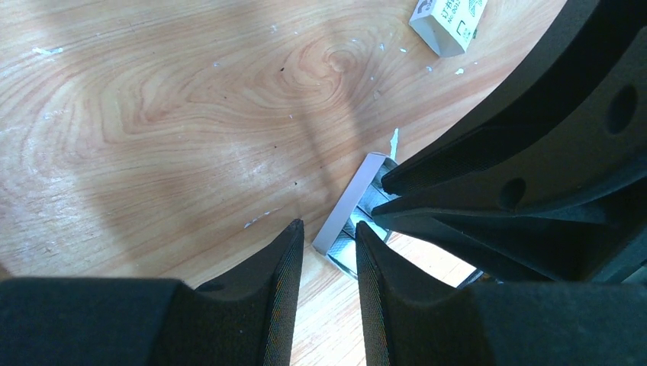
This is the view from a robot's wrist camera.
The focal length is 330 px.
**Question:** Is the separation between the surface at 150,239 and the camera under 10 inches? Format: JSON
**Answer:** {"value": true}

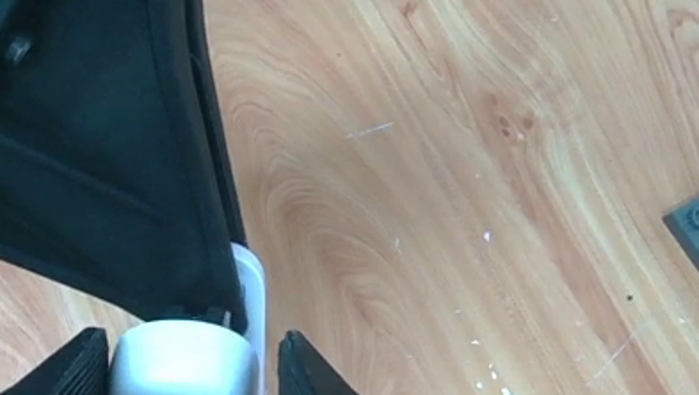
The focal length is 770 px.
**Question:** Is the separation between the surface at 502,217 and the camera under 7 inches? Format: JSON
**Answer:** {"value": false}

